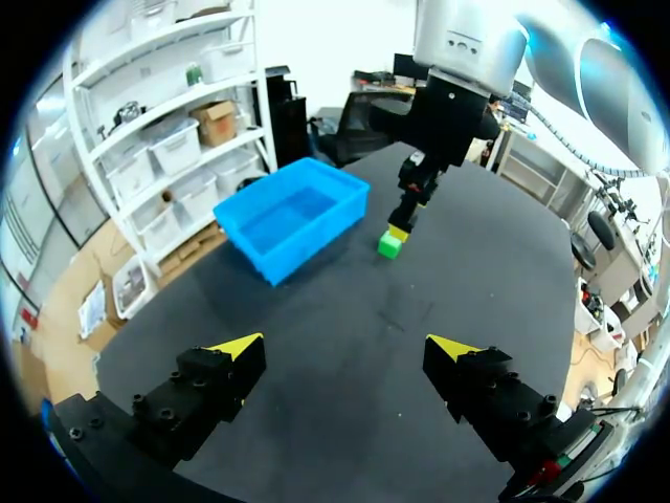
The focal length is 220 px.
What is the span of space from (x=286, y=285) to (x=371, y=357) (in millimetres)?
160

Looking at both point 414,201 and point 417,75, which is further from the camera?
point 417,75

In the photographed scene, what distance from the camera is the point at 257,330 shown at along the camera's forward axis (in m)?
0.27

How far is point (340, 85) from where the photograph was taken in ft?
6.06

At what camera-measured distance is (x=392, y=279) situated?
33.2 cm

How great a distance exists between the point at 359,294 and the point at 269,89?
1739 mm

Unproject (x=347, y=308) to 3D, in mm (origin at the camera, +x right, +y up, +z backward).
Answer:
(3, -72, -299)

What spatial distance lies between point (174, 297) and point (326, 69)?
2.35m

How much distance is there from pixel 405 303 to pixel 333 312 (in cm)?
10.4

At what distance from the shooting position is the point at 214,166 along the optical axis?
128.3 centimetres

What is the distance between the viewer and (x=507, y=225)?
434mm

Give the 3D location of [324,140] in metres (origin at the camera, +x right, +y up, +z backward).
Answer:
(-0.133, 0.751, -1.295)

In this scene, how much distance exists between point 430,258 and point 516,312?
19.2 cm

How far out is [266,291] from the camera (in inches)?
12.27

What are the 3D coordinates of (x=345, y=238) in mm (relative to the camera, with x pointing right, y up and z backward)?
(3, 31, -383)

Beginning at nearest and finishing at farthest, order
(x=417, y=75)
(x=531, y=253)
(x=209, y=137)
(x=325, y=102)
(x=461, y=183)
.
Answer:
(x=531, y=253), (x=461, y=183), (x=209, y=137), (x=325, y=102), (x=417, y=75)

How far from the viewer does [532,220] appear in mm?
458

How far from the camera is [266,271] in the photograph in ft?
0.93

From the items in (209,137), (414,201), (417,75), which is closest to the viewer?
(414,201)

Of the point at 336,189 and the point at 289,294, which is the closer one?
the point at 289,294

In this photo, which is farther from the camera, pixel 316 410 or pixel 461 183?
pixel 461 183

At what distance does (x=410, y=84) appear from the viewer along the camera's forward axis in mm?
2252

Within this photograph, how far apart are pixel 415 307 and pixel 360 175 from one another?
357 millimetres
